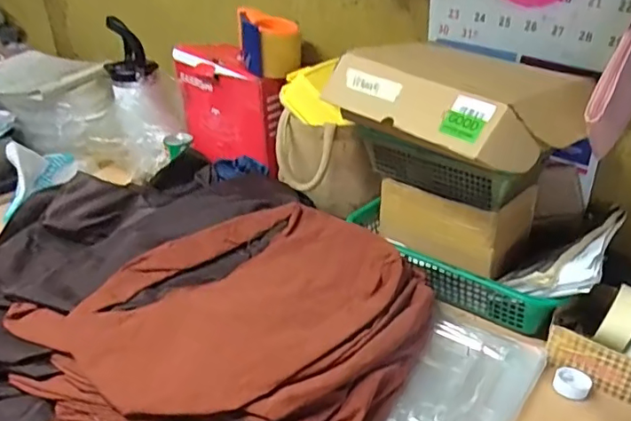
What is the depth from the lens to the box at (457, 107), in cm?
69.3
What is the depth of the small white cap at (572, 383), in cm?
65.5
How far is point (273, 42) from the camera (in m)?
0.93
